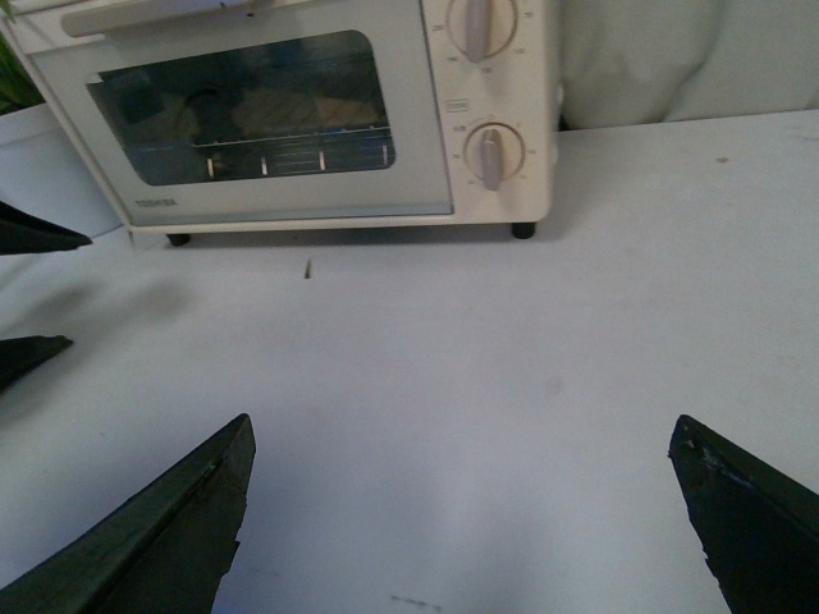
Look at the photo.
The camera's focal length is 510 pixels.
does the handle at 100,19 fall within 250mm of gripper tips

No.

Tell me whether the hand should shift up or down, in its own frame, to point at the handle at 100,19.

Up.

